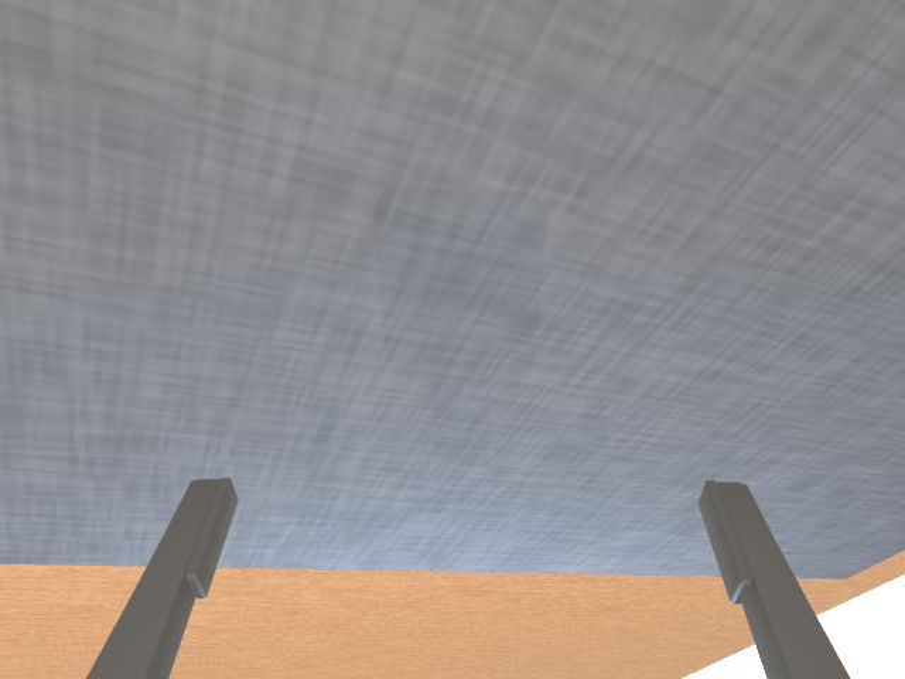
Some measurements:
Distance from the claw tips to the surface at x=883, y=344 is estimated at 25.0cm.
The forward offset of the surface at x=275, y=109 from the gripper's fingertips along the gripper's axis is 8.8cm.
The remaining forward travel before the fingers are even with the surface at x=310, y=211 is 9.4cm.
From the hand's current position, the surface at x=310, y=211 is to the left.
